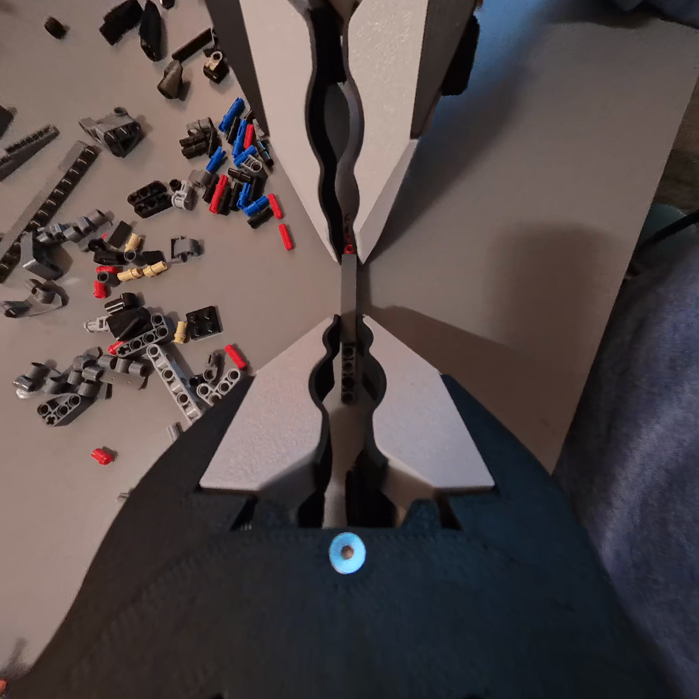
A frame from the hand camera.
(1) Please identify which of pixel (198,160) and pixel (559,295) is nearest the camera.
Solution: Pixel (559,295)
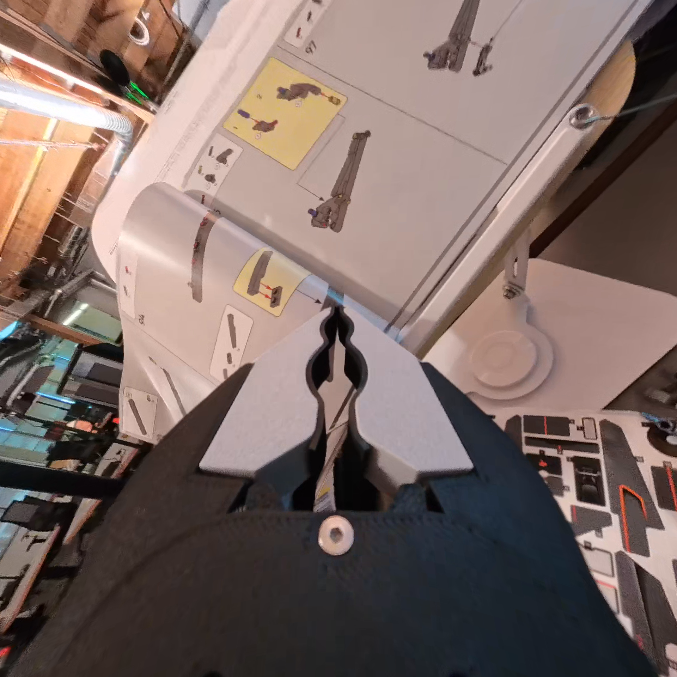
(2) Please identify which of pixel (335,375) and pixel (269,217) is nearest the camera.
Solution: Pixel (335,375)
